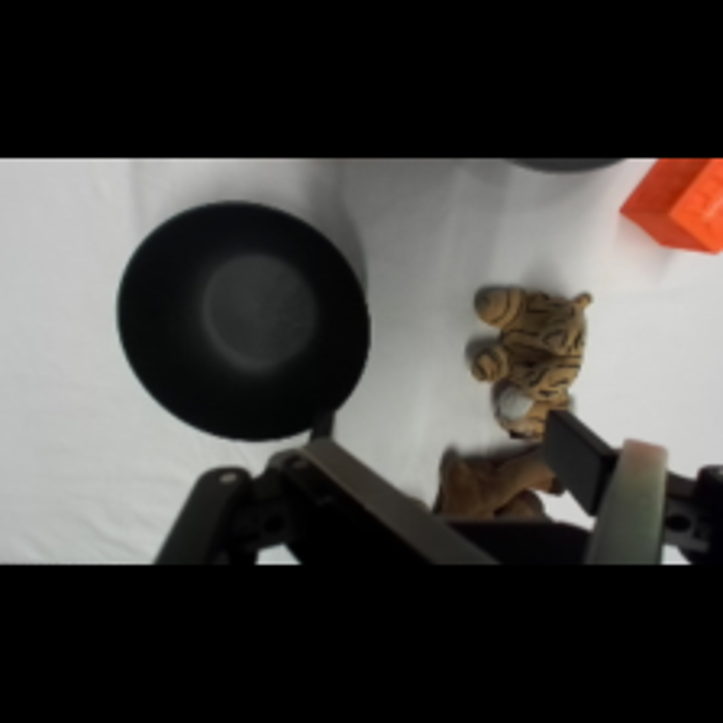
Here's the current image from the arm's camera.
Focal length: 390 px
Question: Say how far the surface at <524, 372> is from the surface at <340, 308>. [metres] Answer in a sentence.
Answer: Going straight from the surface at <524, 372> to the surface at <340, 308> covers 0.16 m.

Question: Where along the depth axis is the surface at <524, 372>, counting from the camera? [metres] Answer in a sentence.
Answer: The surface at <524, 372> sits 0.32 m from the camera.

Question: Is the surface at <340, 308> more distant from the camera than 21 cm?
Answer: yes

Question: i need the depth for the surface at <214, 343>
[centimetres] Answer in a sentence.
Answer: The distance from the camera to the surface at <214, 343> is 34 cm.

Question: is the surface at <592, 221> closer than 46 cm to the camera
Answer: yes

